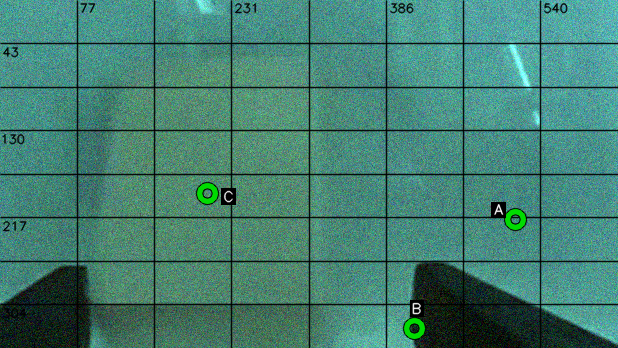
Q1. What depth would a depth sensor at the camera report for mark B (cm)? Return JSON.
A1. {"answer_cm": 11.0}

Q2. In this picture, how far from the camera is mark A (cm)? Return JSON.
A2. {"answer_cm": 13.1}

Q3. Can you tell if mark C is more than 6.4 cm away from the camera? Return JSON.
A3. {"answer": true}

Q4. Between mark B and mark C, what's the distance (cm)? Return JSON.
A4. {"answer_cm": 3.5}

